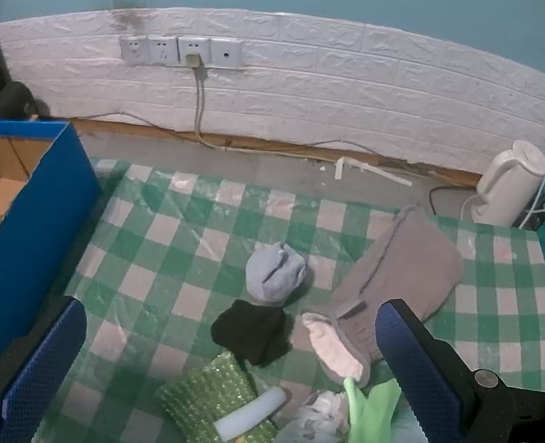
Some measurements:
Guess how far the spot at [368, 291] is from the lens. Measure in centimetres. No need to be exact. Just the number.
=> 34
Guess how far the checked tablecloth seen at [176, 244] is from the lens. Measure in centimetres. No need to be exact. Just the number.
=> 38
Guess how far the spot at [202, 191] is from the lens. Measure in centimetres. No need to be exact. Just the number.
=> 42
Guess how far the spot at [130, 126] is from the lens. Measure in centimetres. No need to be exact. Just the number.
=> 104
